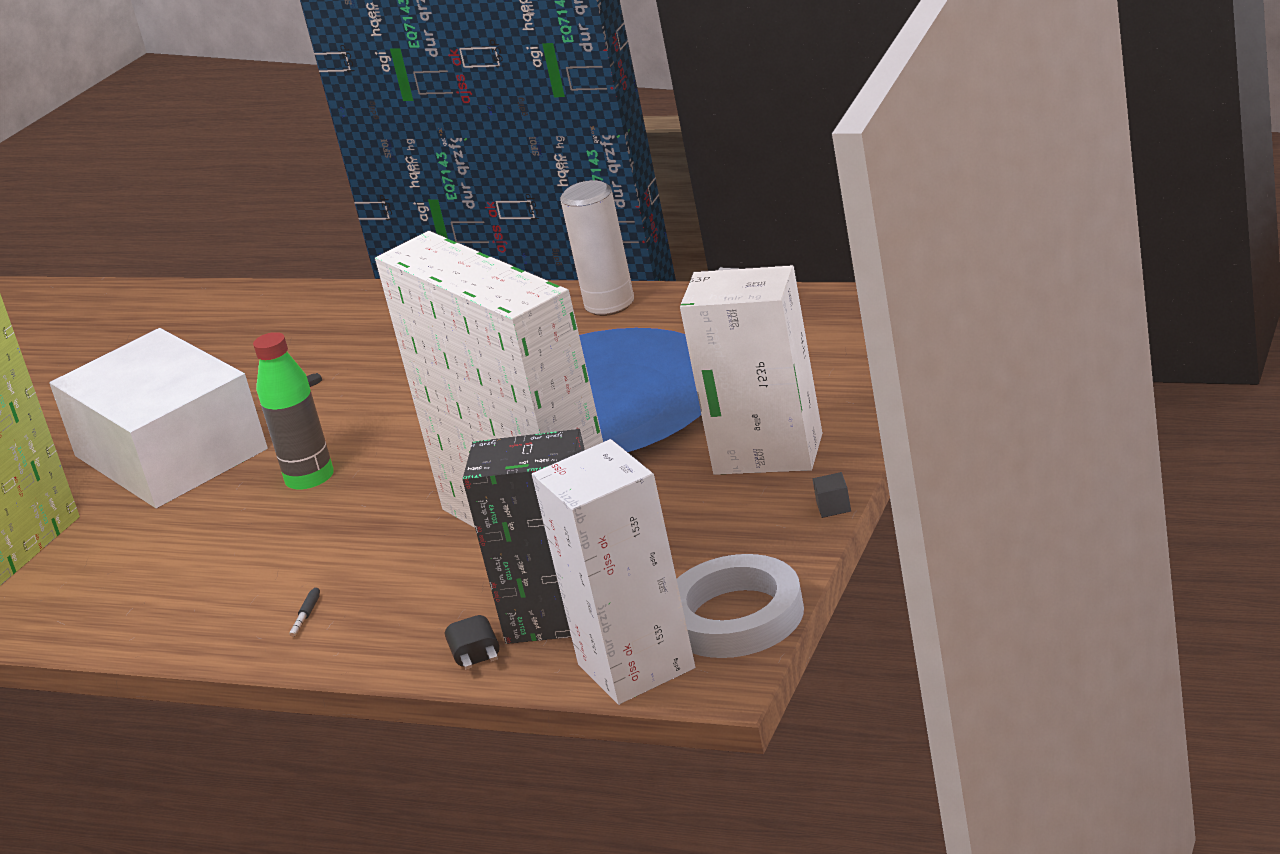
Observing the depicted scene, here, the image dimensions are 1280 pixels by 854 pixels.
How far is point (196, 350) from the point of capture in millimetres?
2449

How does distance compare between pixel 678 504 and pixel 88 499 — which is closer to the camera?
pixel 678 504

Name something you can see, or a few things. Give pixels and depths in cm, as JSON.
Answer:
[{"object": "box", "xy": [752, 370], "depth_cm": 216.3}, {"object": "charger", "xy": [472, 641], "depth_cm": 203.2}]

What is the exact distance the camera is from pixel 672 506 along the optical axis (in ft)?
7.210

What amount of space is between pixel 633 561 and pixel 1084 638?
513mm

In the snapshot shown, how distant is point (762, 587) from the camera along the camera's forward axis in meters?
2.051

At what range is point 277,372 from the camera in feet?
7.523

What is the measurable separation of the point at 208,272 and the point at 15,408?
2313 millimetres

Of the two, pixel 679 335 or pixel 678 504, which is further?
pixel 679 335

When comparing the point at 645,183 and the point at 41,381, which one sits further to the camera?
the point at 645,183

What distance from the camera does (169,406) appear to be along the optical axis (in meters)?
2.355

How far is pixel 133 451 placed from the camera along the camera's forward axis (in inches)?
92.25

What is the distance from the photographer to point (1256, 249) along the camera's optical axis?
348.9 centimetres

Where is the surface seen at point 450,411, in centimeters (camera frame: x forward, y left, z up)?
(215.6, 16.7, 1.4)

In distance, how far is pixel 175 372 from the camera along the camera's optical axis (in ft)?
7.925

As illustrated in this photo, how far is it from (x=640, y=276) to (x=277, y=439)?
57.76 inches

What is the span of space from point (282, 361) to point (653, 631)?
54.0 centimetres

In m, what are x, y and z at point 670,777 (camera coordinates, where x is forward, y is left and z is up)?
(3.023, -0.038, -0.433)
